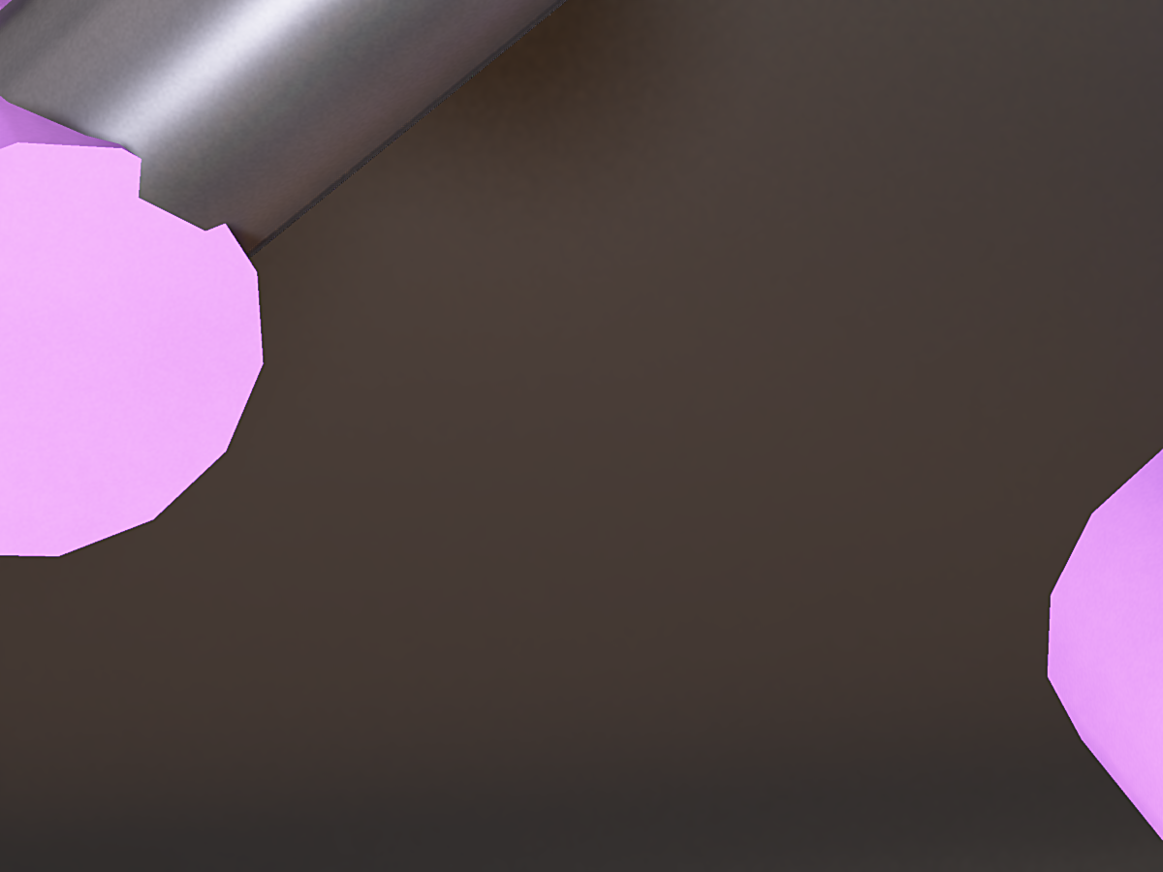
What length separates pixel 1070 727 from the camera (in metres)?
0.834

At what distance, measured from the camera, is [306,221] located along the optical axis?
798 mm

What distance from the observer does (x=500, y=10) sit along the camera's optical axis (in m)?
0.567

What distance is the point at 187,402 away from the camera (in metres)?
0.599

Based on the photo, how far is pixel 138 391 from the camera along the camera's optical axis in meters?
0.595

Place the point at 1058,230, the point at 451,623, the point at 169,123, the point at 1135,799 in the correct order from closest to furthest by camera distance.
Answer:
the point at 169,123 → the point at 1135,799 → the point at 1058,230 → the point at 451,623

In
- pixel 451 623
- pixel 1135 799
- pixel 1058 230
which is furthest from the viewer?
pixel 451 623

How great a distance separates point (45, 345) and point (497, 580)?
0.874 ft

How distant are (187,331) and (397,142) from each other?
0.642 feet

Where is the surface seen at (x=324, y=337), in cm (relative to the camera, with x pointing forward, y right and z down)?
(81.4, -5.2, -2.0)

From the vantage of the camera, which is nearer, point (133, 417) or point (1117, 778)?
point (133, 417)

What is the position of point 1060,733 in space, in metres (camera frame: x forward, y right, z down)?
(0.835, 0.099, 0.062)

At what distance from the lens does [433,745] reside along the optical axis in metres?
0.873

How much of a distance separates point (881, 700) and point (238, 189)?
0.970 ft

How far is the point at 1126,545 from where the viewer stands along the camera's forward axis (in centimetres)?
62.5

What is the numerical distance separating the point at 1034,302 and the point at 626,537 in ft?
0.346

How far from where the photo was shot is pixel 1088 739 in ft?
2.115

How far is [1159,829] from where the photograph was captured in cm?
62.5

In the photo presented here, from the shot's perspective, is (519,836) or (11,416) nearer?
(11,416)

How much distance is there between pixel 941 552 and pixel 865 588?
0.062ft

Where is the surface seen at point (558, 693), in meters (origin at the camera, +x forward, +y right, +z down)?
(0.857, -0.005, 0.055)

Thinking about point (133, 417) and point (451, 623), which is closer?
point (133, 417)

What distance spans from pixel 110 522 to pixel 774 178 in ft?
0.680
